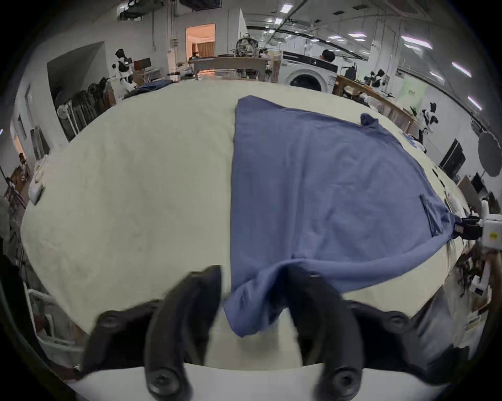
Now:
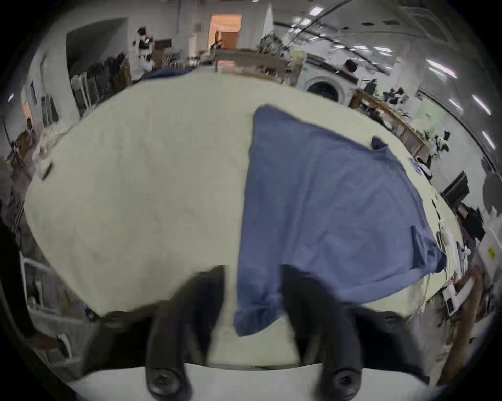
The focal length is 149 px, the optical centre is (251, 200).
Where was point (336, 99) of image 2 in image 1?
[319, 90]
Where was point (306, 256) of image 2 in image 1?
[314, 240]
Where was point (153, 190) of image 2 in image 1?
[136, 192]
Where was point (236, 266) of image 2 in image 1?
[231, 263]
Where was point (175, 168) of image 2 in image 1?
[157, 168]
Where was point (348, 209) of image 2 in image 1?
[351, 184]
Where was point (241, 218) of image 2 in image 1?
[231, 206]
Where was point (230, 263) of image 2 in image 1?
[223, 259]
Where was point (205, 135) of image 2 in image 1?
[186, 133]
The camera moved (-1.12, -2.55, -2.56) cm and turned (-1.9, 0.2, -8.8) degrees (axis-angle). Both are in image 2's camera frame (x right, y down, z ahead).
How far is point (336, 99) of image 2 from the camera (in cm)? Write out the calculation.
In image 1: (319, 90)
Lens distortion: too large to triangulate
Depth by eye ~ 116.0 cm
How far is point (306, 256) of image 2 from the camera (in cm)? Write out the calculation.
In image 1: (314, 240)
Lens distortion: too large to triangulate
Depth by eye ~ 19.0 cm
